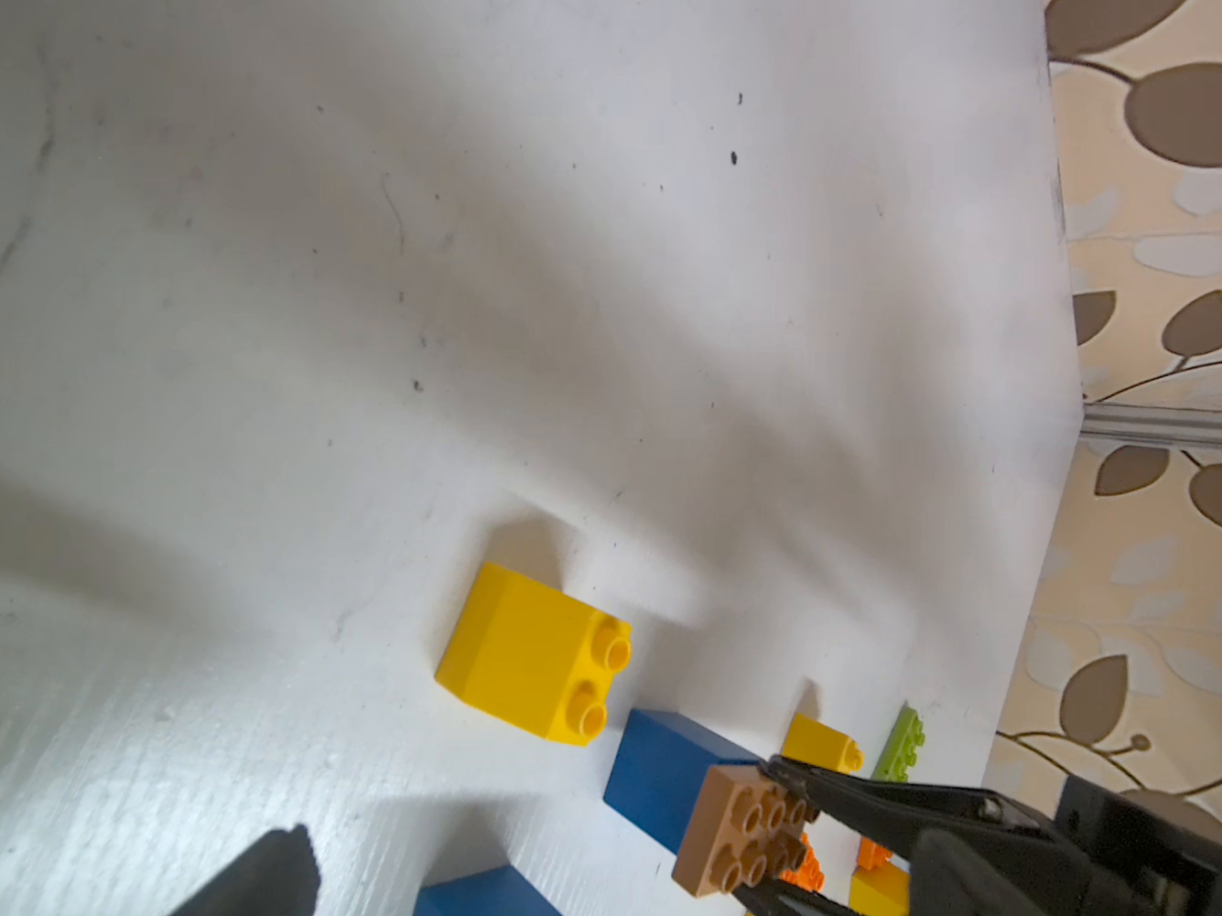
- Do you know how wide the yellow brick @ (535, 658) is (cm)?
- 4.0 cm
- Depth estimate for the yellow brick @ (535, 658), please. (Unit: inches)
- 5.8 in
